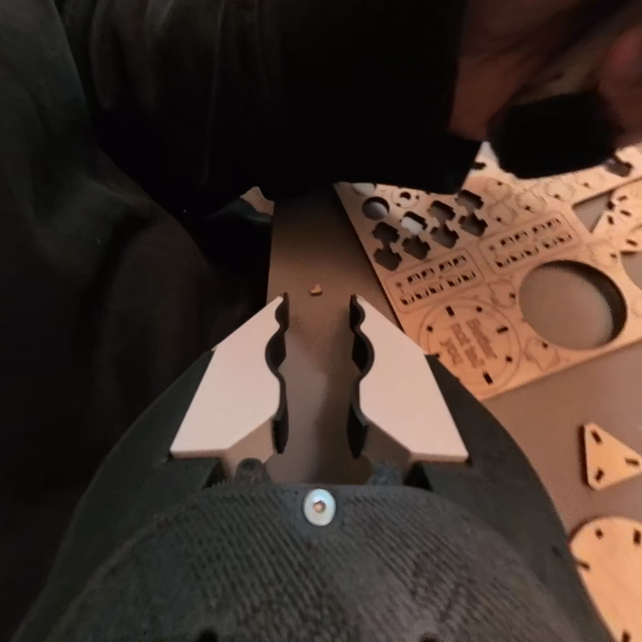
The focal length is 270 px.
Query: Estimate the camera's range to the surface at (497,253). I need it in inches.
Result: 6 inches.
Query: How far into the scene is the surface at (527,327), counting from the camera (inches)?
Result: It's about 6 inches away.
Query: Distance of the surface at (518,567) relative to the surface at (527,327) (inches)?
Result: 6 inches
